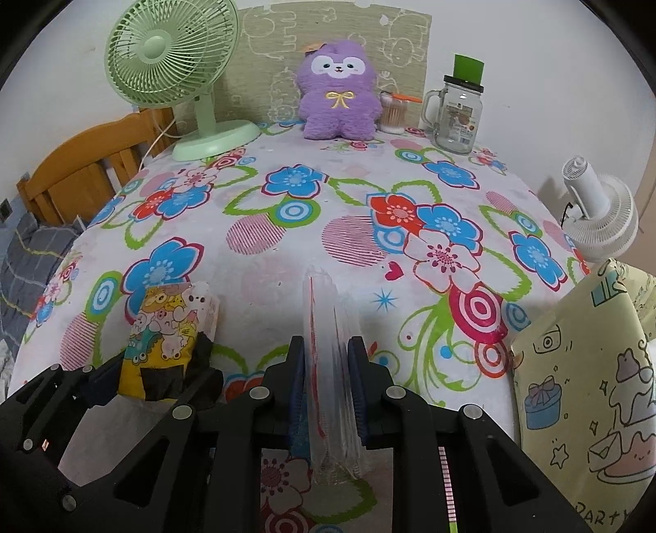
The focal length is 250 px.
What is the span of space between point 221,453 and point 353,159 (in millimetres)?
345

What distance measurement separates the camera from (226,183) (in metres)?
0.28

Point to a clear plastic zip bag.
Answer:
(330, 349)

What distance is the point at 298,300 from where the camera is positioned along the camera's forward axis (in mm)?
169

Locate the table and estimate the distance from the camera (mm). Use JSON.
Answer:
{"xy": [301, 153], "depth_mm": 329}

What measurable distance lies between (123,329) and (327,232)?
0.19 m

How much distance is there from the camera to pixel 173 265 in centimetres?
19.0

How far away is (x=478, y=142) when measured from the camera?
45.3 cm

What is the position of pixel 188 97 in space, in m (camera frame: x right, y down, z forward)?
(-0.201, -0.269, 0.256)

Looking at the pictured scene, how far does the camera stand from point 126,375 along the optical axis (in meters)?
0.10

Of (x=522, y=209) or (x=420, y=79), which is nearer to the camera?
(x=522, y=209)

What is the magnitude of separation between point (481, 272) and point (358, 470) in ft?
0.58

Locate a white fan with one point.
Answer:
(598, 213)

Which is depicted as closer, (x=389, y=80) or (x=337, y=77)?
(x=337, y=77)

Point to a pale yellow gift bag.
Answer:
(581,389)

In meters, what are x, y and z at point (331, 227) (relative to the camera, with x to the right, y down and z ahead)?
(0.005, -0.047, 0.217)

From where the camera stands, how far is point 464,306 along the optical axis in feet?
0.54

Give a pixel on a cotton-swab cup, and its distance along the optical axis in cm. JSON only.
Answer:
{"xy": [393, 112], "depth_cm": 37.7}

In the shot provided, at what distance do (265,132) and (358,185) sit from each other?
0.894 feet

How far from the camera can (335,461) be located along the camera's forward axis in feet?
0.30

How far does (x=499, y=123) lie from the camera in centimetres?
41.1

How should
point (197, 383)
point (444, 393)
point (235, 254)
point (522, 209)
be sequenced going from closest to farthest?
point (197, 383), point (444, 393), point (235, 254), point (522, 209)
